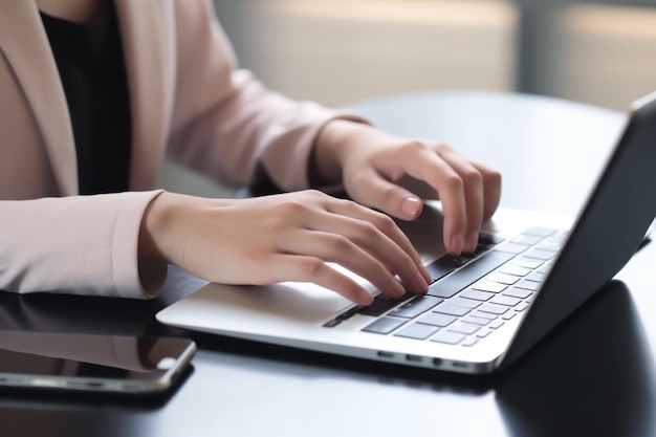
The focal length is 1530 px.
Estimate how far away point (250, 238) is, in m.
1.098
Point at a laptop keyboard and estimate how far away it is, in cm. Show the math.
Position in the image: (468, 290)
Edges: (326, 326), (563, 240)
Apparent size = √((563 - 326)² + (326 - 240)²) = 252 px
Physical size ≈ 18.0 cm
Depth = focal length × physical size / apparent size = 1530 × 18.0 / 252 = 109.3 cm
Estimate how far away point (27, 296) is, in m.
1.139
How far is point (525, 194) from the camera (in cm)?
140.2
